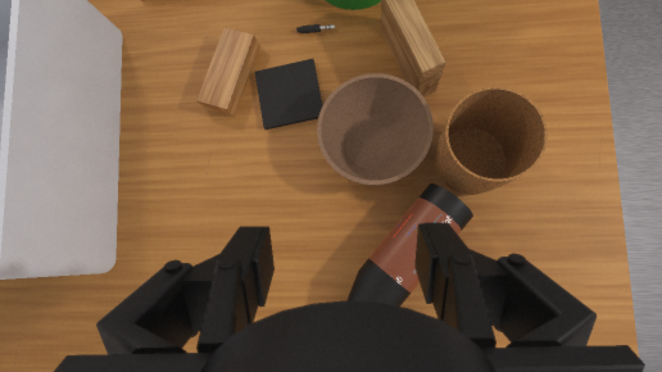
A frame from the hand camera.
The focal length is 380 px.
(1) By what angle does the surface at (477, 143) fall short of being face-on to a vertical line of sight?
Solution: 0 deg.
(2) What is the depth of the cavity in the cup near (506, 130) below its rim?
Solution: 7 centimetres.
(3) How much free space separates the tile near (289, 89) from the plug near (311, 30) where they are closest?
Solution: 3 centimetres.
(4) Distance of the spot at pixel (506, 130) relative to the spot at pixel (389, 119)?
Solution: 10 centimetres.
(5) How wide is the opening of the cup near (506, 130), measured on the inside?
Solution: 6 centimetres.
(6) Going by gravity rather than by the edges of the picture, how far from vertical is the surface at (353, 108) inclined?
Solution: 34 deg.
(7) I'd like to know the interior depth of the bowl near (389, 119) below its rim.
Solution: 4 centimetres.
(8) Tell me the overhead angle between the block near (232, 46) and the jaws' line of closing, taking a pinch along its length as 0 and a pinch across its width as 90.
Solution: 71 deg.
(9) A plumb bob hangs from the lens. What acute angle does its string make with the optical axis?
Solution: 13 deg.
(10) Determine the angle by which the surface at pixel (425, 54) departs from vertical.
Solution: 90 deg.
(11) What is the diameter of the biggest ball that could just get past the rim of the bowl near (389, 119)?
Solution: 9 centimetres.
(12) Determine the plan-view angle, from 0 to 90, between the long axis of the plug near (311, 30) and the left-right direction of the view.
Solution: 2 deg.
